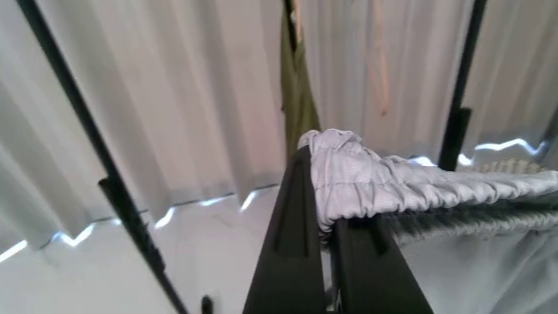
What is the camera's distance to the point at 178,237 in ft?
4.86

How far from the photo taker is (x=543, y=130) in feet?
5.58

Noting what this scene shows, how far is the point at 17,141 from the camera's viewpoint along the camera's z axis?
4.138 ft

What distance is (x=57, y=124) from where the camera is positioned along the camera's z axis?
1.28m

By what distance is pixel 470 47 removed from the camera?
606 millimetres

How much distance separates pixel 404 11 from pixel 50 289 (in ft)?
5.93

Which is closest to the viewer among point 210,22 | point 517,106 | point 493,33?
point 210,22

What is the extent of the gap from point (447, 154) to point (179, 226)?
1.22 metres

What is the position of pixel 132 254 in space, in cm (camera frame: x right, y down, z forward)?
(-63.9, 42.6, 142.0)

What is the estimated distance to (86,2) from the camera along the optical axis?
1071 millimetres

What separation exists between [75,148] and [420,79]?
1.51 metres

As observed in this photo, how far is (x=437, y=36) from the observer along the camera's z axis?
1.34 meters

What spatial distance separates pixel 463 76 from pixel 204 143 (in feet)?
3.53

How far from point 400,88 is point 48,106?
143.4 centimetres

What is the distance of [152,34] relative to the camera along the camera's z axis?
45.44 inches

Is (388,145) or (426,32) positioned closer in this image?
(426,32)

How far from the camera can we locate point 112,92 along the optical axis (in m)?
1.24

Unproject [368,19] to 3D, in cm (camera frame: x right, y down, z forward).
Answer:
(34.9, -53.2, 125.5)

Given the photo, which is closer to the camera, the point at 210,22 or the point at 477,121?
the point at 210,22

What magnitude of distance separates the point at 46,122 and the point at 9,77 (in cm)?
19.0

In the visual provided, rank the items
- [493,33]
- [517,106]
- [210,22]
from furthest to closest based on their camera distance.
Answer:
1. [517,106]
2. [493,33]
3. [210,22]

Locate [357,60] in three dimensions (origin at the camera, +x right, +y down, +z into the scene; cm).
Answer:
(32.2, -39.2, 131.8)

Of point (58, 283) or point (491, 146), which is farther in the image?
point (491, 146)
